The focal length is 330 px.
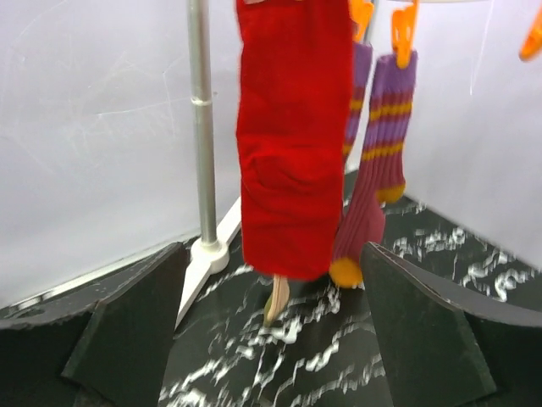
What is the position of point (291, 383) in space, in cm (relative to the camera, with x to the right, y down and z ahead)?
(2.0, 20.3, 38.0)

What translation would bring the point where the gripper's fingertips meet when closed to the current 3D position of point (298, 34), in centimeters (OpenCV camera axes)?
(1.6, -12.4, 5.0)

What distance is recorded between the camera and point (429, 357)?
8.3cm

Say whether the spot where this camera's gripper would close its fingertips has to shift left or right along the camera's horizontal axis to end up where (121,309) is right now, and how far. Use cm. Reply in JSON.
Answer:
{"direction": "left", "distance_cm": 3.9}

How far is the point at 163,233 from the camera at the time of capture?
59.3 cm

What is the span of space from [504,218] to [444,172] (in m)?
0.128

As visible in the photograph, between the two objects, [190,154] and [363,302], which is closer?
[363,302]

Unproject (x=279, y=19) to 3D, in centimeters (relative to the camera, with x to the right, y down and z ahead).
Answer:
(0.3, -11.2, 19.6)

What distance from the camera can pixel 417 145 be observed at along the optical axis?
2.144 feet

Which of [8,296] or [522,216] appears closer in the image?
[8,296]

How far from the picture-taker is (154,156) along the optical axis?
0.517m

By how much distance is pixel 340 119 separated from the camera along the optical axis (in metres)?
0.216

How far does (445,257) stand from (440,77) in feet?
1.023

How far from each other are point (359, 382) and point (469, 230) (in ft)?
1.300

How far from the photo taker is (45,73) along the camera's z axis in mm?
386

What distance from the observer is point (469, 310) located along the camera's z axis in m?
0.071

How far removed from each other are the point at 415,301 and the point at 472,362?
0.027 metres

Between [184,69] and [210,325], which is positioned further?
[184,69]

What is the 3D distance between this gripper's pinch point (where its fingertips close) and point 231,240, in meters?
0.419

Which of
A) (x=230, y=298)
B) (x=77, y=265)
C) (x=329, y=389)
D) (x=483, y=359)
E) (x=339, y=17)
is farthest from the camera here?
(x=77, y=265)

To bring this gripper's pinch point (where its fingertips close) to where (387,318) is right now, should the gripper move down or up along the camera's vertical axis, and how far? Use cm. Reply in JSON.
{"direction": "down", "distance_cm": 1.9}

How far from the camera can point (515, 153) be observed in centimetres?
52.0

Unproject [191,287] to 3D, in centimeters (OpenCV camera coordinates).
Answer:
(-11.4, 11.1, 45.8)

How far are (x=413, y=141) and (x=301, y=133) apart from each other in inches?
20.27

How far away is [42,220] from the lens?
465 millimetres

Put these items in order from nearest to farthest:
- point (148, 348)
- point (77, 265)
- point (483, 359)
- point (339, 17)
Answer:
point (483, 359) < point (148, 348) < point (339, 17) < point (77, 265)

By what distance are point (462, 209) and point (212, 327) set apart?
0.500m
